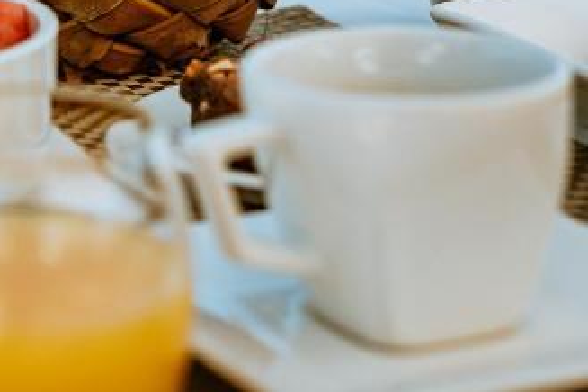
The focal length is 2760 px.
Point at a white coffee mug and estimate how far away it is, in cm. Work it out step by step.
Location: (398, 177)
Edge pixels: (186, 141), (560, 202)
Size in the image = √((560 − 186)² + (202 − 141)²) = 379 px
Actual size ≈ 10.7 cm
Depth = focal length × actual size / size in the image = 2760 × 10.7 / 379 = 77.9 cm
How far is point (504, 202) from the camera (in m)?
0.778
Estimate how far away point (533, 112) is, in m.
0.776
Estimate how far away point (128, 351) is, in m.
0.725
